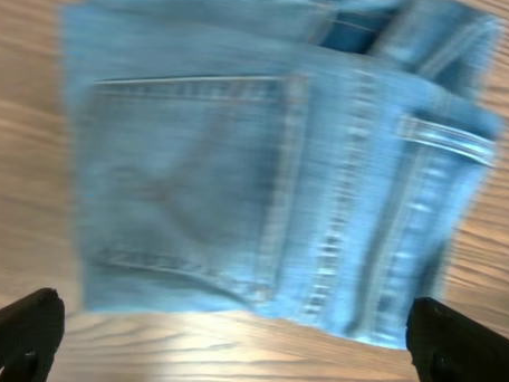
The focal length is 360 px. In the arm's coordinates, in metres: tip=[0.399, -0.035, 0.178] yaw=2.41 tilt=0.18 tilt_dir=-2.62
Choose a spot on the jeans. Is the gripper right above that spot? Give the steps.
Jeans: at (285, 132)
Where the gripper would land: (222, 157)
Gap right in the image ≈ 0.046 m
Gap up in the image ≈ 0.019 m
Image right, in the arm's axes = (cos(yaw), sin(yaw)) = (cos(2.41), sin(2.41)) = (-0.744, 0.668)
Image up, in the arm's axes = (-sin(yaw), cos(yaw)) = (-0.668, -0.744)
Move = gap right * image right + gap up * image up = 0.046 * (-0.744, 0.668) + 0.019 * (-0.668, -0.744) = (-0.047, 0.017) m
Goal = tip + move = (0.399, -0.035) + (-0.047, 0.017) = (0.352, -0.018) m
Distance to move = sqrt((-0.047)^2 + 0.017^2) = 0.050 m
Lined up (within 0.02 m)? 0.050 >= 0.02, so no
